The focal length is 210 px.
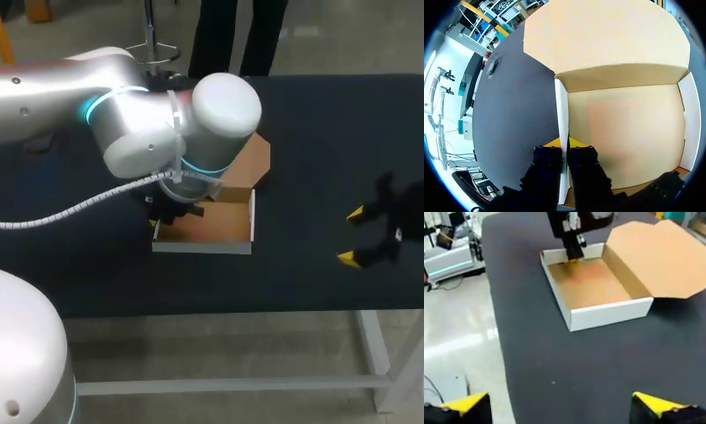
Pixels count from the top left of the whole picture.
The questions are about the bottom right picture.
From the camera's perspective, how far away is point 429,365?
1041 mm

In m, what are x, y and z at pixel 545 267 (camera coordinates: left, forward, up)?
(0.037, 0.391, 0.098)

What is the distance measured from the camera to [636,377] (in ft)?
0.843

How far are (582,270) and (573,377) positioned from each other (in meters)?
0.246

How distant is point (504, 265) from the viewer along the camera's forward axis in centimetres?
43.7

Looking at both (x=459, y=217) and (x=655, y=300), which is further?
(x=459, y=217)

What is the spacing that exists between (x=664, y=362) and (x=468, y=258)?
67.05 inches

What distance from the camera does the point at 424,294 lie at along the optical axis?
1525mm

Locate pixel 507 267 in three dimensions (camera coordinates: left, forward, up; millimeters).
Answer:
(126, 431, 111)

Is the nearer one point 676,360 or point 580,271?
point 676,360

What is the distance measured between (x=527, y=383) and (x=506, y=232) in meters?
0.488

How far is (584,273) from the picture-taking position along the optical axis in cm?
41.4

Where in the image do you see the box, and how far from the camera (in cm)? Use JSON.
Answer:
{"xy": [595, 290], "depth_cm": 37.7}

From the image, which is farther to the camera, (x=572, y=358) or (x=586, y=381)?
(x=572, y=358)

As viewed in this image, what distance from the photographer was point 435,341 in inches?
46.58

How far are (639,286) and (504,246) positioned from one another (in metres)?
0.361

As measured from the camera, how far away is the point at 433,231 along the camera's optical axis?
1824 millimetres

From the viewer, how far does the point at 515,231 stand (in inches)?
22.73
